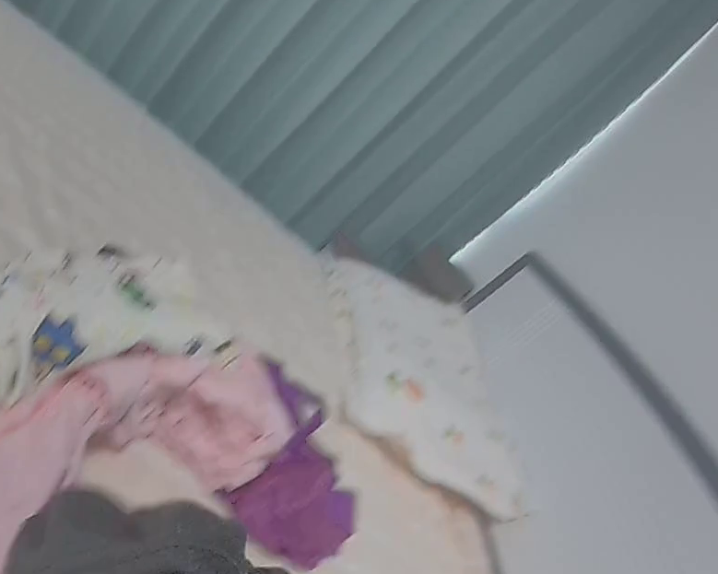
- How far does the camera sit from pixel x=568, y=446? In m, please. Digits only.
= 0.927
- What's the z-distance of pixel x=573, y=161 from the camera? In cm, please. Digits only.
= 162.7
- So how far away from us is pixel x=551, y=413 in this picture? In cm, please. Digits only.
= 100.7
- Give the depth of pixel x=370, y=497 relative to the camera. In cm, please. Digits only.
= 66.2
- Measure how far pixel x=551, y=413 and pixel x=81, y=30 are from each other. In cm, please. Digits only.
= 164.2
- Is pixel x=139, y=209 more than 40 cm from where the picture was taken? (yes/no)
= yes
